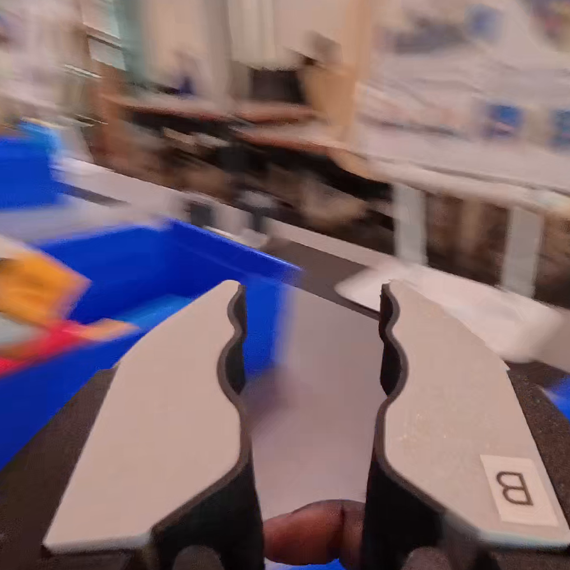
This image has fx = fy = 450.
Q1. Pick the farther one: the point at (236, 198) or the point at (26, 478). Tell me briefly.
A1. Looks like the point at (236, 198).

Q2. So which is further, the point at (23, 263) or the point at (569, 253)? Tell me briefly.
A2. Farther: the point at (569, 253)

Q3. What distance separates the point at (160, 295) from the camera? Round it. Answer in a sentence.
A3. I'd estimate 55 cm.

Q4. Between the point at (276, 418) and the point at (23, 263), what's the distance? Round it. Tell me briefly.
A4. Approximately 21 cm.

